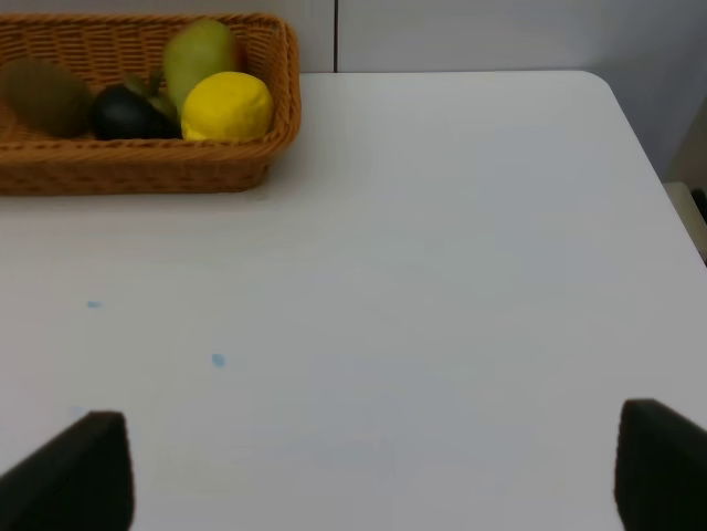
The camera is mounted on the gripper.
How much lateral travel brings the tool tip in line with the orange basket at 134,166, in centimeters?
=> 16.5 centimeters to the left
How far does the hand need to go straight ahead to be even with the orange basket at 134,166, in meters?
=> roughly 0.389 meters
